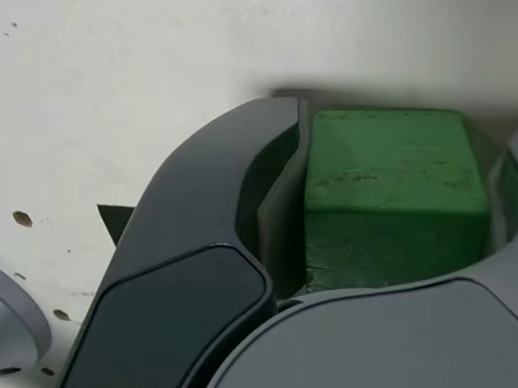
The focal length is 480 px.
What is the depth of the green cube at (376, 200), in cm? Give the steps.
Physical size ~ 3.7 cm
Edges: (304, 200), (487, 200)
Apparent size = 487 - 304 = 183 px
Depth = focal length * physical size / apparent size = 480 * 3.7 / 183 = 9.7 cm
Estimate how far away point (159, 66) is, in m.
0.137
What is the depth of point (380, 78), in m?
0.123
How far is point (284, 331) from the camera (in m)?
0.060
